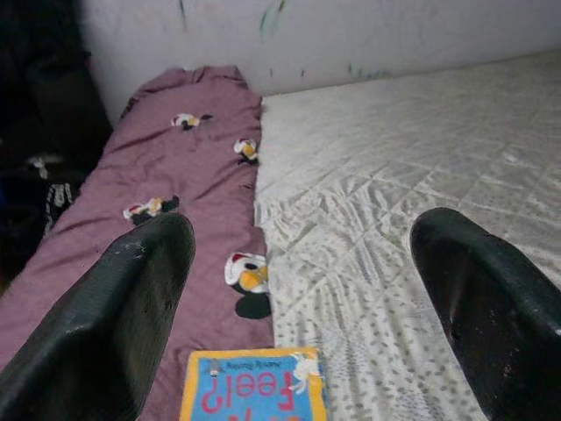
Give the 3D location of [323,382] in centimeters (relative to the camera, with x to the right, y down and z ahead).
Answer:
(4.8, 20.5, 42.8)

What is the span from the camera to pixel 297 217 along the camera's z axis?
72.8cm

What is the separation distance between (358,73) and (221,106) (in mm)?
566

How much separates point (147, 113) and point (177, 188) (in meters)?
0.463

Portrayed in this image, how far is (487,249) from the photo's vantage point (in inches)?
2.80

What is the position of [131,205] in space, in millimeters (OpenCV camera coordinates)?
(-339, -14, 794)

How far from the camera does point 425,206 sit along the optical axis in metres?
0.700

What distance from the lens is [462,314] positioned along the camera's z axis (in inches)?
3.10

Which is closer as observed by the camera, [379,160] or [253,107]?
[379,160]

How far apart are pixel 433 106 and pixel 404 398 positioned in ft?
3.031

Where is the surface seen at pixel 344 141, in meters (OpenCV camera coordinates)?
(0.167, -0.190, 0.972)

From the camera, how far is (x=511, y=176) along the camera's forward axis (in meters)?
0.745

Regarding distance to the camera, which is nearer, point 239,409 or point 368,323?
point 239,409

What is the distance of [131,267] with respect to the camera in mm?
68

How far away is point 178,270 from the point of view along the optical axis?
92 millimetres

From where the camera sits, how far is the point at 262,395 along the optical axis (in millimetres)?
418

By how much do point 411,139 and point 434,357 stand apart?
2.048 ft

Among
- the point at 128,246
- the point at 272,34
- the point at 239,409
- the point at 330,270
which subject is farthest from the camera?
the point at 272,34

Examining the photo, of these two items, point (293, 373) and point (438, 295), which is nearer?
point (438, 295)

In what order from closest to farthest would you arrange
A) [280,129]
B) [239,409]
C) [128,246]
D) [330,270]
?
1. [128,246]
2. [239,409]
3. [330,270]
4. [280,129]

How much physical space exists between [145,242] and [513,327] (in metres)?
0.072

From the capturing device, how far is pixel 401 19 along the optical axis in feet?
4.212

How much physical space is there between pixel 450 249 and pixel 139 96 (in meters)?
1.376
